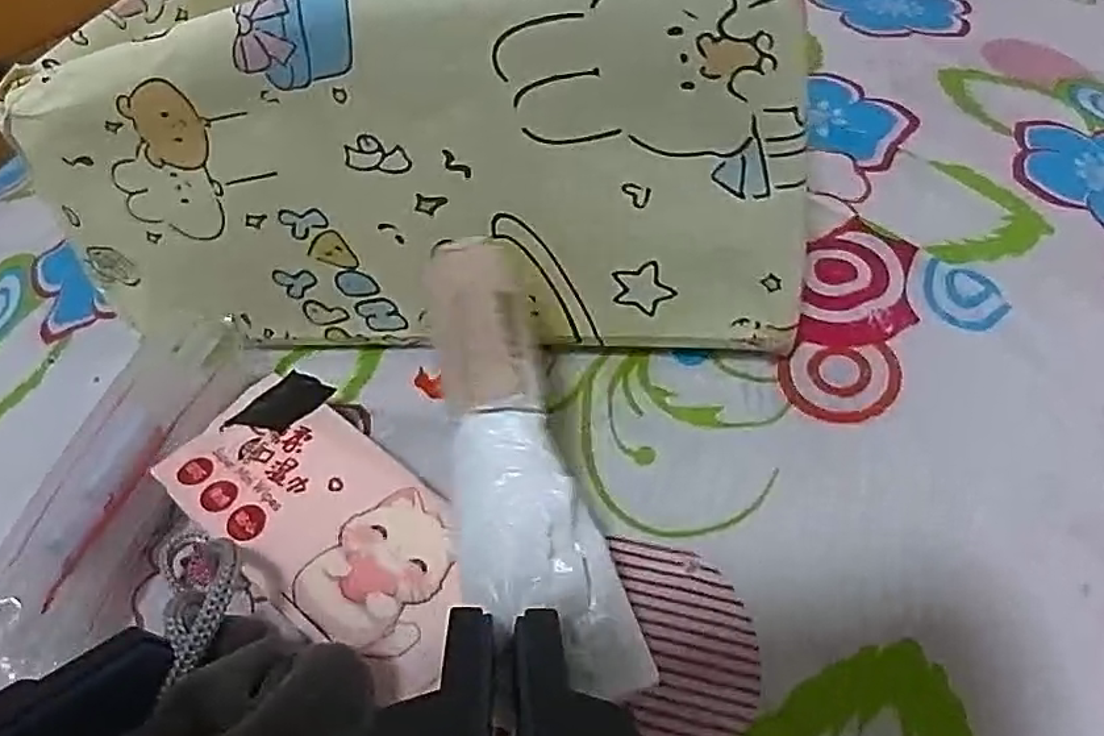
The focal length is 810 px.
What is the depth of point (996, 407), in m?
0.158
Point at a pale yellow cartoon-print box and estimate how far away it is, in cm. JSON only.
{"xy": [558, 59], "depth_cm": 13.7}
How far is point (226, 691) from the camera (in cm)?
12.1
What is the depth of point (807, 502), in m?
0.155
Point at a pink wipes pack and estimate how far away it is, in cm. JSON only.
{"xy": [340, 536], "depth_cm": 15.7}
